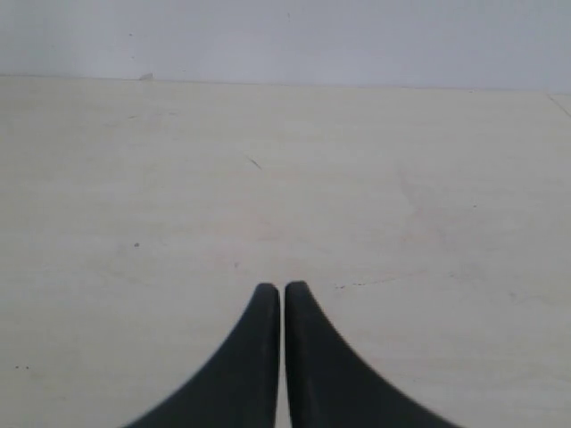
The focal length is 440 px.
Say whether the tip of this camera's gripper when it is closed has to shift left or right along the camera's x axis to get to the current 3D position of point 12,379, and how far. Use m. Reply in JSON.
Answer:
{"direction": "left", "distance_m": 0.170}

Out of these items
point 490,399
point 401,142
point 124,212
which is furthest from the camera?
point 401,142

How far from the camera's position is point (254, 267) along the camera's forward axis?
0.362 metres

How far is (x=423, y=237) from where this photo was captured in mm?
396

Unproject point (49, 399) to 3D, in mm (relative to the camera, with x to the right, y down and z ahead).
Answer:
(-142, 124, 269)

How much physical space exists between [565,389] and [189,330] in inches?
9.83

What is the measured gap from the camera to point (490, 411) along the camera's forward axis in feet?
0.885

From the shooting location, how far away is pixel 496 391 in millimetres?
281

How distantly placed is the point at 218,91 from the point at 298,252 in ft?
1.164

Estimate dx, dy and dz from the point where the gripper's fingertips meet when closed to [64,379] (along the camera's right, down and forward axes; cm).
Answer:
(-13.8, 8.4, 16.0)

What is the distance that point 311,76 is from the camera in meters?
0.649

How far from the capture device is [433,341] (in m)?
0.309

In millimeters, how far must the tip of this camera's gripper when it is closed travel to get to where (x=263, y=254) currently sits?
255

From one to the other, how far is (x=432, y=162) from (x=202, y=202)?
0.857ft

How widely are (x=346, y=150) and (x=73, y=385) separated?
0.361 m

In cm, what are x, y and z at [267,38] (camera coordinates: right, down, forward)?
(-2.4, -21.9, 61.6)

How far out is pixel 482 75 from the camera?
636mm

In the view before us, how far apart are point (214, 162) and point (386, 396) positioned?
436 millimetres

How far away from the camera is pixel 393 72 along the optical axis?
0.640 metres

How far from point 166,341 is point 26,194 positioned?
238 millimetres

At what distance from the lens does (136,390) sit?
0.274 metres

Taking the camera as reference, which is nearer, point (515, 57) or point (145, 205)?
point (145, 205)

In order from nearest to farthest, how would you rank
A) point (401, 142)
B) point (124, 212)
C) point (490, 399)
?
point (490, 399)
point (124, 212)
point (401, 142)

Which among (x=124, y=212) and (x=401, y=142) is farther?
(x=401, y=142)

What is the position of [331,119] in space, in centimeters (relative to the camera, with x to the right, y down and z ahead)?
(6.3, -10.2, 58.4)

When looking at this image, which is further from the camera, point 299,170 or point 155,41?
point 155,41

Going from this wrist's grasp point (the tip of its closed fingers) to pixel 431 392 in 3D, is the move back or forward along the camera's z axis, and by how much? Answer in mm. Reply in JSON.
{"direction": "forward", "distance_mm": 159}
